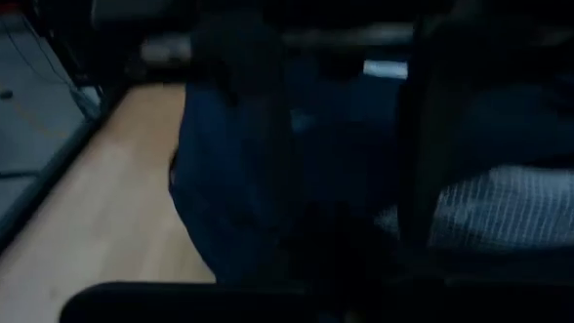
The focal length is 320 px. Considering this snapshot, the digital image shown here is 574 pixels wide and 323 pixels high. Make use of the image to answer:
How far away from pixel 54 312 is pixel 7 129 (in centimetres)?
283.5

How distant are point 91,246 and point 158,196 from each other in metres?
0.09

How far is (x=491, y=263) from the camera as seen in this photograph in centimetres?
15.1

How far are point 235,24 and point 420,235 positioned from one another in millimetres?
109

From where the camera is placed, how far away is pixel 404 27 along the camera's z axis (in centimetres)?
12.5

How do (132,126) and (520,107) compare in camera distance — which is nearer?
(520,107)

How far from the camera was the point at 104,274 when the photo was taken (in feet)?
1.06

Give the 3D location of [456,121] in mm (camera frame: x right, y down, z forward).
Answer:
(64, -15, 119)

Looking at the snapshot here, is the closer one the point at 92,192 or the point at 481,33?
the point at 481,33

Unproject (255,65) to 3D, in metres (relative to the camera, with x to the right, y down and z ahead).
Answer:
(-0.012, -0.036, 0.118)

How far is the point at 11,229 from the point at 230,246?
1.126ft

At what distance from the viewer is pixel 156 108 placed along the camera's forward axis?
0.55 metres

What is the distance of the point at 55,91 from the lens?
106.81 inches

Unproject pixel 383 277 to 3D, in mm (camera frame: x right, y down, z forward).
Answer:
(18, 21, 58)

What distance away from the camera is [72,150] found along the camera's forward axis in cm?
47.4

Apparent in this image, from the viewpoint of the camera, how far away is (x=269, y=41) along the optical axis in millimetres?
119

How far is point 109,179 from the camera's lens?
0.43 metres

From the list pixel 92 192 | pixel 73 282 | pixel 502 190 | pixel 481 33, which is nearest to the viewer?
pixel 481 33

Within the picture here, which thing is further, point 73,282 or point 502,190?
point 73,282

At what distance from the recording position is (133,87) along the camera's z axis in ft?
2.05

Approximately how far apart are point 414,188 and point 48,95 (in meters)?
3.34

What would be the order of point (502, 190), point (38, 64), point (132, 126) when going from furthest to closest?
point (38, 64), point (132, 126), point (502, 190)

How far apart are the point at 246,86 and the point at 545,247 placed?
15.7cm
